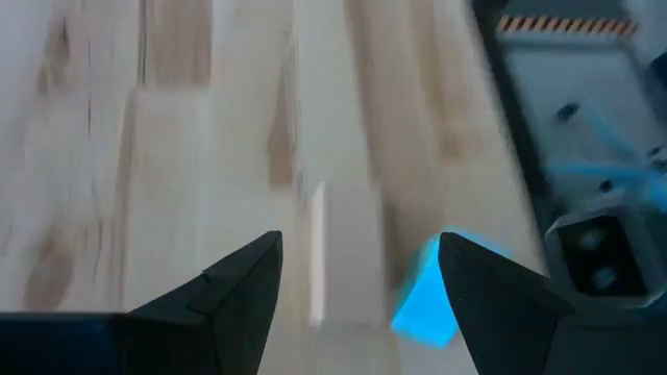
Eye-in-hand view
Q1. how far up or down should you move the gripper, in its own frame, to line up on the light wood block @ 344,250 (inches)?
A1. 0.7 inches down

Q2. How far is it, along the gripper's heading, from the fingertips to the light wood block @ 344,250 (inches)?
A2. 1.2 inches

